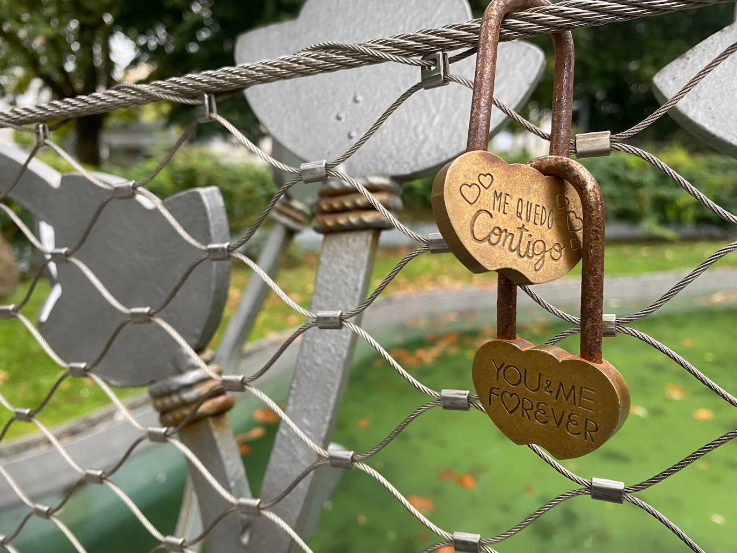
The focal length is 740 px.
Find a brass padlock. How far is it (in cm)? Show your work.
Location: (552, 372)
Opposite edges: (547, 450), (583, 167)
Span in pixels = √((583 - 547)² + (450 - 167)²) = 285 px
Physical span ≈ 8.0 cm
Distance = focal length × physical span / span in pixels = 740 × 8.0 / 285 = 20.8 cm
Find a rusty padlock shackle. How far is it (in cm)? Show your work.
Location: (588, 247)
Opposite edges: (572, 160), (600, 362)
Span in pixels = √((600 - 572)² + (362 - 160)²) = 204 px
Physical span ≈ 5.6 cm
Distance = focal length × physical span / span in pixels = 740 × 5.6 / 204 = 20.3 cm
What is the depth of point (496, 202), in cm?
19.0
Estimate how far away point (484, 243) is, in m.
0.188
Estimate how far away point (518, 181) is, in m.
0.196
